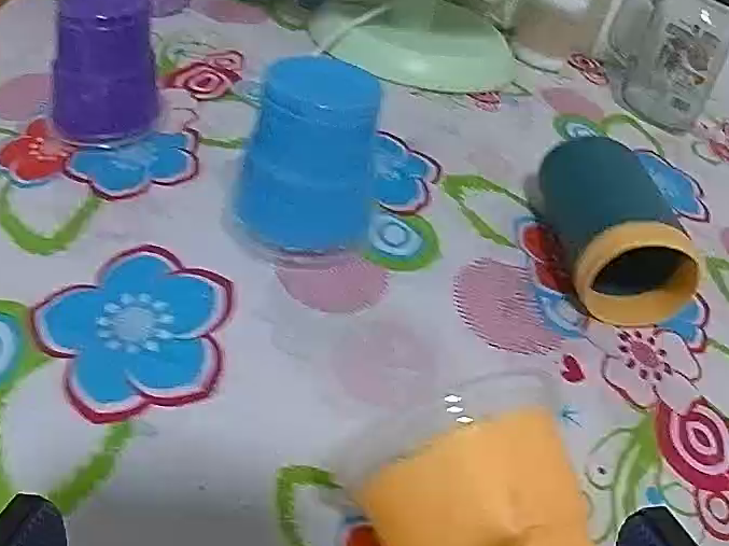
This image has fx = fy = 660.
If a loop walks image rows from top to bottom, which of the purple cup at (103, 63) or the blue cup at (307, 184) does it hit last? The blue cup
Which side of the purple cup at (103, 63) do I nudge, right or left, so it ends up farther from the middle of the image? Right
